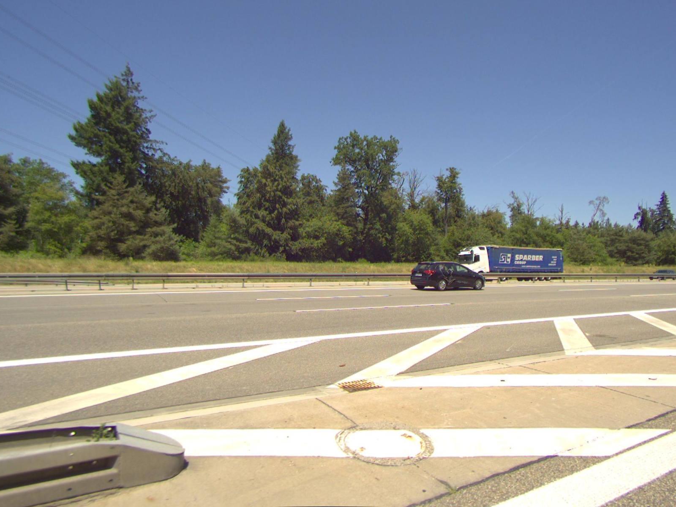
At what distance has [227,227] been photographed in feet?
215

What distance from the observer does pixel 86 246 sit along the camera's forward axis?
2101 inches

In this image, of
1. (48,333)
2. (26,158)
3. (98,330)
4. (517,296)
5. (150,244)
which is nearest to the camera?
(48,333)

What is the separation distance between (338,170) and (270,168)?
43.0ft

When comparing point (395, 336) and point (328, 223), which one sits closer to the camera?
point (395, 336)

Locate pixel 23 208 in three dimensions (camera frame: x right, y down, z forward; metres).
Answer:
(-44.61, -6.10, 58.17)

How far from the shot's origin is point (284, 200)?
7063 centimetres

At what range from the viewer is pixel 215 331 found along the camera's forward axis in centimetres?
821

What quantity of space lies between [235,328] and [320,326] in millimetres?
1827

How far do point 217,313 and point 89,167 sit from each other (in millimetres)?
56314

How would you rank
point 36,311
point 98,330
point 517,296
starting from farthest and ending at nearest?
point 517,296
point 36,311
point 98,330

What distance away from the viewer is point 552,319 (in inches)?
426

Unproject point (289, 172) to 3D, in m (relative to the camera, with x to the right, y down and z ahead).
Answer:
(-8.74, -13.84, 74.19)

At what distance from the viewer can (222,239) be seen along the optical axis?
62.9 metres

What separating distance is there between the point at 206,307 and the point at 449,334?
677cm

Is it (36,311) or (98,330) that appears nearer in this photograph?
(98,330)

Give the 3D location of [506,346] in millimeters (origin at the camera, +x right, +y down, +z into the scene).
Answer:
(2927, 1556, 7286)

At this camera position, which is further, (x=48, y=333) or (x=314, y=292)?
(x=314, y=292)

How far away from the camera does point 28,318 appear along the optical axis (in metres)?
9.17

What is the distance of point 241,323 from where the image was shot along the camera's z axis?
9118mm

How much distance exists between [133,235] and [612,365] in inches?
2297

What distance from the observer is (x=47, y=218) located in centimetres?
4972

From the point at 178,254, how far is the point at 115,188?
1231 cm
